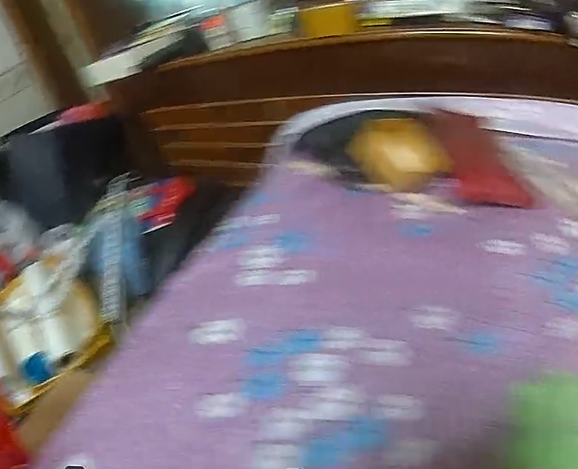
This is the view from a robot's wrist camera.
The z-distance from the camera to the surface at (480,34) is 64.8 cm.
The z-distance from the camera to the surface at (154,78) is 103.0 cm.
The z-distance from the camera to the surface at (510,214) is 37.0 cm.
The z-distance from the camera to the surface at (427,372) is 25.5 cm.
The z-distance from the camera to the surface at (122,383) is 29.1 cm.
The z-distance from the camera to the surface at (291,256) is 37.6 cm.
